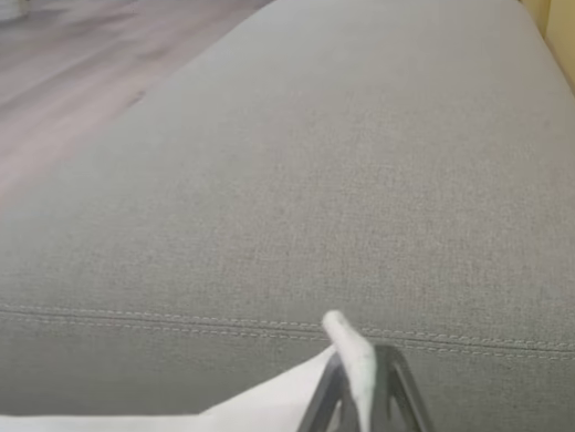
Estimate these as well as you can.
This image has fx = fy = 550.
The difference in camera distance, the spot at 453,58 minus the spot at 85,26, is -223.3 cm.
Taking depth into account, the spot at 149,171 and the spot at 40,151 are 121.1 cm apart.
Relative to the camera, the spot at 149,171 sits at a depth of 51.4 cm.
